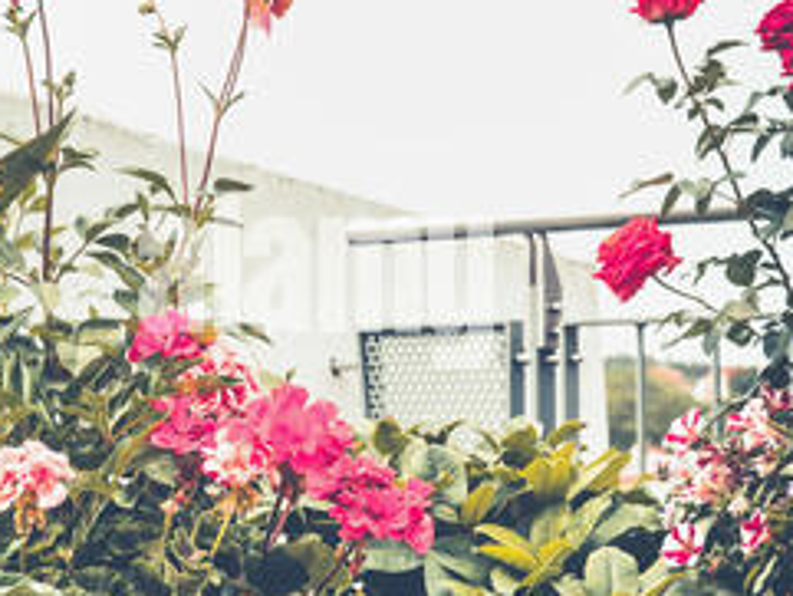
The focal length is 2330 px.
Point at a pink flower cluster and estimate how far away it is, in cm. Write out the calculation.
Position in the image: (274, 439)
Edges: (133, 347), (429, 541)
Span in the image = sqrt((429 - 133)^2 + (541 - 347)^2) = 354 px
Real span ≈ 32.4 cm
Distance from the camera = focal length * real span / span in the image = 2330 * 32.4 / 354 = 213.3 cm
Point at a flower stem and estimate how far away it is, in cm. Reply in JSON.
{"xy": [57, 156], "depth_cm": 228.8}
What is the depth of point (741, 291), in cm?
270.7
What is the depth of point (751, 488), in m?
2.61
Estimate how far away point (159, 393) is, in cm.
217.5
